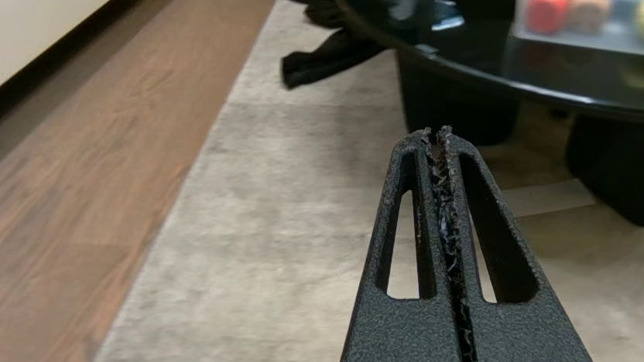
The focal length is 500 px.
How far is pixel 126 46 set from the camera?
5.293 ft

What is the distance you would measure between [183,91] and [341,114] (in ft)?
1.456

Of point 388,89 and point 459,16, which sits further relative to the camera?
point 388,89

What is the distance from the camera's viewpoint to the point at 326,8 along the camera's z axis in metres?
1.643

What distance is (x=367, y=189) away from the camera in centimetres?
106.6

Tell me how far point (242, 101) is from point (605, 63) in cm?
92.9

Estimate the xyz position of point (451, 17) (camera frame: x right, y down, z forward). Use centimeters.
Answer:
(18.8, -23.9, 71.0)

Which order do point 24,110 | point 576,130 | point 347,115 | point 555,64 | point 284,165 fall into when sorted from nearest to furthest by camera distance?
point 555,64 → point 576,130 → point 284,165 → point 347,115 → point 24,110

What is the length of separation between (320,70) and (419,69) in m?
0.431

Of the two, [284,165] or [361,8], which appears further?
[284,165]

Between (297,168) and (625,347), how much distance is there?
2.350ft

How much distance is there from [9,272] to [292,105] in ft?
2.247

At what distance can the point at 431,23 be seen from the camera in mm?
700

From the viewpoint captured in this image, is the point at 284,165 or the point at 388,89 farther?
the point at 388,89

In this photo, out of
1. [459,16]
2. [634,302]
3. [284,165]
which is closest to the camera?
[459,16]

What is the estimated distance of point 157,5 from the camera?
5.980 feet

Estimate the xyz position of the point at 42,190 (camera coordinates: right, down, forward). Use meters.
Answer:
(-0.584, 0.018, 1.152)

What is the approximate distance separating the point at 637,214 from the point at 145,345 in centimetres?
90.7

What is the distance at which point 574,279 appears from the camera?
85.7cm

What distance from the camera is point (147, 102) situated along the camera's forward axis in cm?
137.7

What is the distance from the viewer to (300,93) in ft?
4.444

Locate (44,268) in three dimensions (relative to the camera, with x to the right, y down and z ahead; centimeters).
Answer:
(-50.1, 15.7, 99.9)

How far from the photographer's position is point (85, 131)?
4.262 ft
